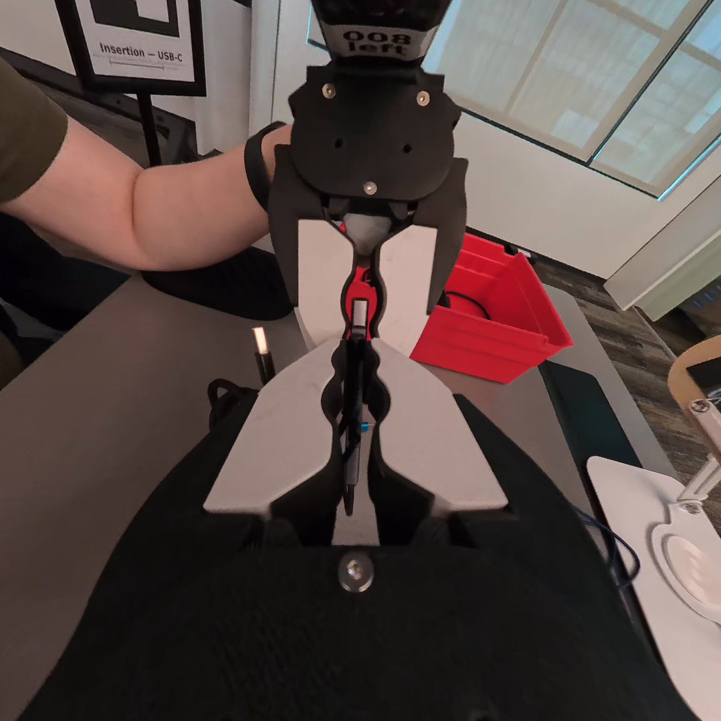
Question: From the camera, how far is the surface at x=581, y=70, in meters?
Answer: Somewhere near 2.034 m.

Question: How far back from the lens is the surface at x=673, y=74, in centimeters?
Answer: Roughly 200.5 cm from the viewpoint.

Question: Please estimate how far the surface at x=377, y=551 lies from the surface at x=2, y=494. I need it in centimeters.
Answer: I get 29.5 cm.

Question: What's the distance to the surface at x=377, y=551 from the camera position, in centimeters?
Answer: I'd say 5.3 cm.

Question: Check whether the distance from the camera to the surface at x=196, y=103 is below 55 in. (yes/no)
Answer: no

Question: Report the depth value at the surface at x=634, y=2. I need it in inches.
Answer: It's about 71.3 in away.

